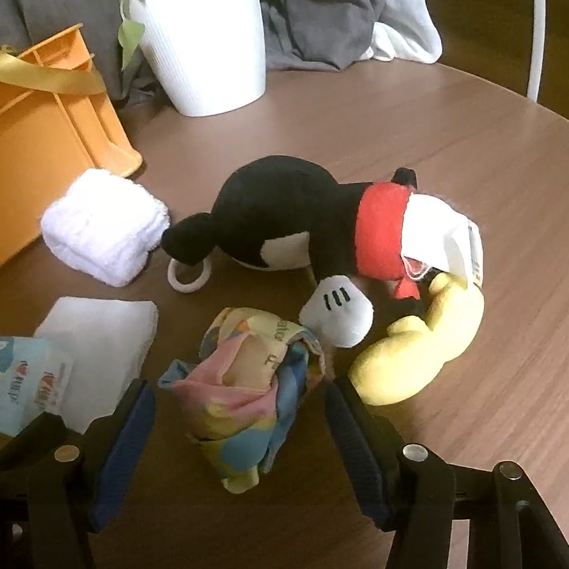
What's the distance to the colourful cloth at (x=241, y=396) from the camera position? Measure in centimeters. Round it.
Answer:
11 centimeters
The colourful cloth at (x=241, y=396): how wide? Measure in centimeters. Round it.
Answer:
5 centimeters
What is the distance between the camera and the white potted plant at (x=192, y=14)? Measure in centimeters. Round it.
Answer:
23 centimeters
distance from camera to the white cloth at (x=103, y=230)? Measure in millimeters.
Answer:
178 millimeters
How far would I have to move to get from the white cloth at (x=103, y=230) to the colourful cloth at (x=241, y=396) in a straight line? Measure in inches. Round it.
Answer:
5 inches
